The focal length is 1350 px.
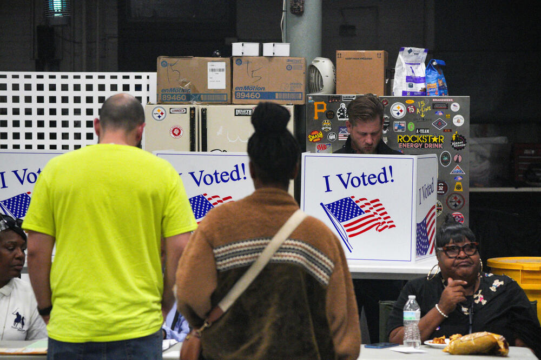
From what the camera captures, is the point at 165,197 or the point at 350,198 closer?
the point at 165,197

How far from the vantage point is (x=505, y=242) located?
15.9 m

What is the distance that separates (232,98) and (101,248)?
6174 mm

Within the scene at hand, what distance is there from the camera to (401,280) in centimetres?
939

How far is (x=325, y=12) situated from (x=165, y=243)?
12900 millimetres

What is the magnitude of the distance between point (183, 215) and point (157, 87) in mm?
5856

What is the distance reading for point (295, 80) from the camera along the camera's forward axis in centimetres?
1088

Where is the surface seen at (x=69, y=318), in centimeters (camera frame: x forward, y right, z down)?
(498, -74, 51)

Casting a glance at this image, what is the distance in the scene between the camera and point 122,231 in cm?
502

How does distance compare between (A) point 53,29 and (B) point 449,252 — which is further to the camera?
(A) point 53,29

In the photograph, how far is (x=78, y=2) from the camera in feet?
57.9

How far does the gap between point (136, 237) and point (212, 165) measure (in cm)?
322

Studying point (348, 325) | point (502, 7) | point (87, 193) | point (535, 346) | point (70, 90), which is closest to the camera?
point (348, 325)

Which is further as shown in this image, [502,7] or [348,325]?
[502,7]

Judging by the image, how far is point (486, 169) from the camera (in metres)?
16.8

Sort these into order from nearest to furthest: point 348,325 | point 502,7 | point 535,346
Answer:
point 348,325 → point 535,346 → point 502,7

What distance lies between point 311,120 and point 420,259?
3.96 meters

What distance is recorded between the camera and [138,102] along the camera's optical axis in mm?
5531

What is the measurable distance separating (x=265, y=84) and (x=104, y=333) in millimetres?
6151

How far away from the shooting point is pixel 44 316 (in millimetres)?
5309

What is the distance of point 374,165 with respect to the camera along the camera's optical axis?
775 centimetres

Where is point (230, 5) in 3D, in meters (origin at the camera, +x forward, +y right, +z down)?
(17.48, -0.51, -2.26)

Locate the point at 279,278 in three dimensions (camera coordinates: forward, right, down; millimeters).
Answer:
(3885, 26, 283)
